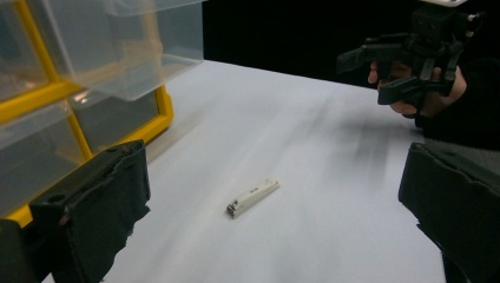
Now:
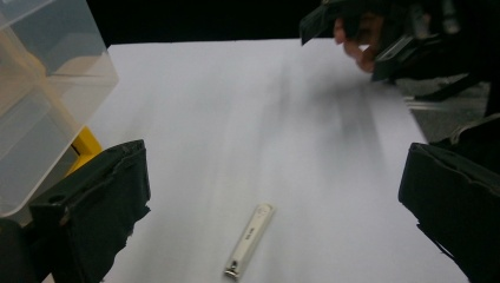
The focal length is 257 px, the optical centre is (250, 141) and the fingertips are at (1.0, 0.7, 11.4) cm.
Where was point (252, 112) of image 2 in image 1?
[289, 123]
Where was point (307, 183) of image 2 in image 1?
[311, 177]
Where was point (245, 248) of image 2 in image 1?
[247, 196]
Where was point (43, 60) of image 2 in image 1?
[164, 45]
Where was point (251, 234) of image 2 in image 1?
[255, 190]
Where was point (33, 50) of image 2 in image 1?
[163, 38]
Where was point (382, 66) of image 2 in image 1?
[386, 92]
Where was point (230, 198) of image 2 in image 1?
[249, 169]
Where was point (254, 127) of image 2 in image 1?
[285, 133]
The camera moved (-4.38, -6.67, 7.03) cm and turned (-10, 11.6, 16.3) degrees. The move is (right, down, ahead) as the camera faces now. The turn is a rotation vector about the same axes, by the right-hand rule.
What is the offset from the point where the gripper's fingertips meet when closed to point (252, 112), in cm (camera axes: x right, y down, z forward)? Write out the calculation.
Same point in image 1: (289, 123)
Lens distortion: small
Without the rotation = (289, 123) rotated by (10, -11.6, -16.3) degrees = (224, 75)
Disparity in y = 75 - 112 = -37 px
Pixels from centre = 75 - 141 = -66 px
Depth = (focal length * move down - pixels from centre * move ahead) / disparity = (257 * (-6.67) - (-66) * 7.03) / (-37) = (-1714.19 - (-463.98)) / (-37) = -1250.21 / (-37) = 33.8 cm
Right of the camera = (x - centre x) * depth / focal length = (252 - 250) * 33.8 / 257 = 0.3 cm
Down from the camera = (y - centre y) * depth / focal length = (112 - 141) * 33.8 / 257 = -3.8 cm
Offset = (right, down, depth) - fingertips = (0.3, -3.8, 33.8) - (1.0, 0.7, 11.4) = (-0.7, -4.5, 22.4) cm
Would the fingertips close on that exact spot? no
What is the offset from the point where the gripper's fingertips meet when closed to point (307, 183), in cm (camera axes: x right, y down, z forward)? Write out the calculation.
Same point in image 1: (311, 177)
Lens distortion: small
Without the rotation = (311, 177) rotated by (10, -11.6, -16.3) degrees = (259, 121)
Disparity in y = 121 - 183 = -62 px
Pixels from centre = 121 - 141 = -20 px
Depth = (focal length * move down - pixels from centre * move ahead) / disparity = (257 * (-6.67) - (-20) * 7.03) / (-62) = (-1714.19 - (-140.6)) / (-62) = -1573.59 / (-62) = 25.4 cm
Right of the camera = (x - centre x) * depth / focal length = (307 - 250) * 25.4 / 257 = 5.6 cm
Down from the camera = (y - centre y) * depth / focal length = (183 - 141) * 25.4 / 257 = 4.2 cm
Offset = (right, down, depth) - fingertips = (5.6, 4.2, 25.4) - (1.0, 0.7, 11.4) = (4.6, 3.5, 14.0) cm
Would the fingertips close on that exact spot? no
